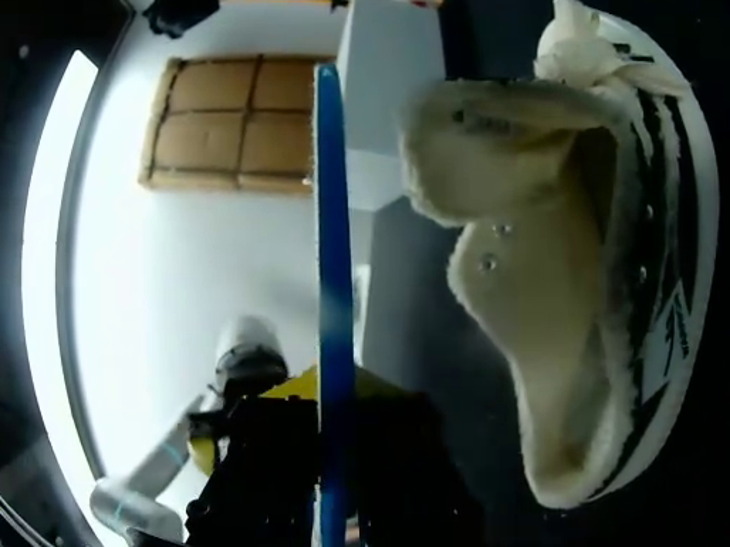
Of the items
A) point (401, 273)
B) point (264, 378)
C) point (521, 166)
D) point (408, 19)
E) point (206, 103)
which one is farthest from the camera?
point (206, 103)

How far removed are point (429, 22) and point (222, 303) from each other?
1488mm

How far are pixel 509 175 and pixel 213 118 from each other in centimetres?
162.4

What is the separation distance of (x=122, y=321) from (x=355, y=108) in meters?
1.774

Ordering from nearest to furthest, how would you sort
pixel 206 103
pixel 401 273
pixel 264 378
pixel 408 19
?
pixel 264 378 < pixel 408 19 < pixel 401 273 < pixel 206 103

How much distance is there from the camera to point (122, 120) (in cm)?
125.6

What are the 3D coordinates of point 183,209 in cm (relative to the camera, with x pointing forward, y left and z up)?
(137.6, 96.3, 33.7)

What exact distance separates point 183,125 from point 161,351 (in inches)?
49.70

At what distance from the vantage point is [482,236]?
12.4cm

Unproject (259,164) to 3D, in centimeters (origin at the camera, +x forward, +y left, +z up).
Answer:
(132.9, 50.8, 53.1)

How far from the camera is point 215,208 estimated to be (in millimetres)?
1408

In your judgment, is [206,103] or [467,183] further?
[206,103]

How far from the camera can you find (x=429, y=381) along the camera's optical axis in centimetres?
36.4

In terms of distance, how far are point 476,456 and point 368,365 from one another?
46.4 centimetres

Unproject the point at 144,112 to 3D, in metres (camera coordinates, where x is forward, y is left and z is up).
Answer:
(1.286, 1.345, 0.988)

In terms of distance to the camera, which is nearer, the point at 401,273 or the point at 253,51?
the point at 401,273

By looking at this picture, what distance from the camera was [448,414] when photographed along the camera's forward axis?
304mm

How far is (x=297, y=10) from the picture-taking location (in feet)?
4.550

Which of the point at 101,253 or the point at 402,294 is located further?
the point at 101,253

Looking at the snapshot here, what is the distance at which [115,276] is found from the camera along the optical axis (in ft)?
4.266

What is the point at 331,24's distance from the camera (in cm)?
142.9

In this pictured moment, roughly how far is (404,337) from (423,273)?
12.1cm

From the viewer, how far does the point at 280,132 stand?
133.0 centimetres
